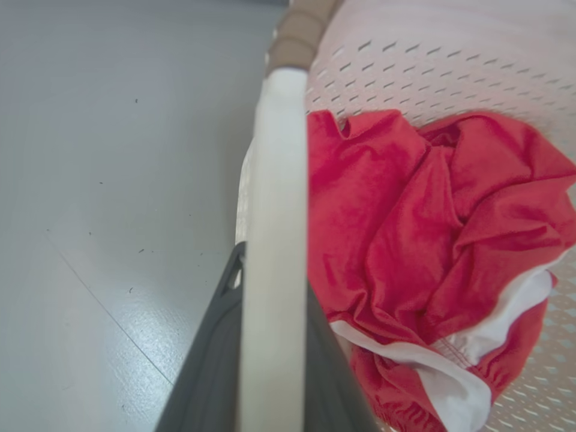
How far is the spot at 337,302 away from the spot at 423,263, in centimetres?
~6.0 centimetres
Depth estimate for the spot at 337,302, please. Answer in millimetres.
~181 millimetres
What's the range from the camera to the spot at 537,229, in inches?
~7.0 inches
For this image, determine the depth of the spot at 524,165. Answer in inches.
~7.6 inches
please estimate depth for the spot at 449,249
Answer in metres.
~0.192 metres
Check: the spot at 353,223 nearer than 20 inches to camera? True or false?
true
